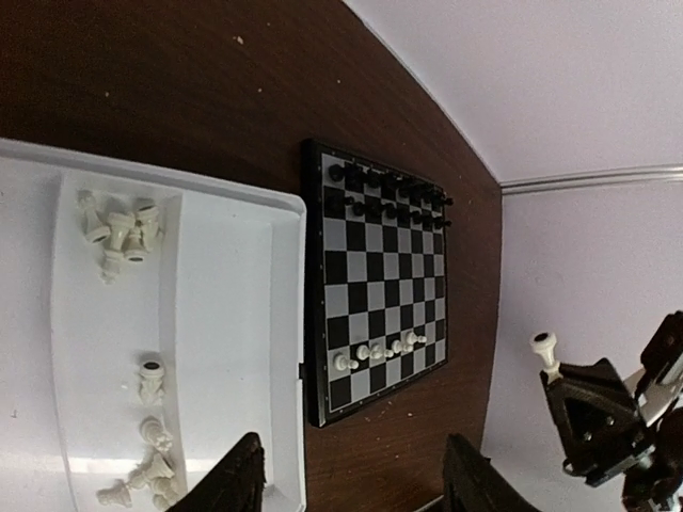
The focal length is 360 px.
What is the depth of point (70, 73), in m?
0.171
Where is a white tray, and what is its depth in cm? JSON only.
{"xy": [215, 303], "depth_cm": 26.3}
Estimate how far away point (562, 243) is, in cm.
78.8
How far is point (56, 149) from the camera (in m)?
0.144
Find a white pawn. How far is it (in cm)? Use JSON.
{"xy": [98, 229], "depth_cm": 18.3}
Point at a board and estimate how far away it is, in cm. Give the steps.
Location: (376, 255)
Endpoints: (376, 162), (378, 397)
Size in the image = sqrt((378 - 376)**2 + (397 - 162)**2) = 235 px
Physical size ~ 27.3 cm
Distance = focal length * physical size / size in the image = 360 * 27.3 / 235 = 41.8 cm
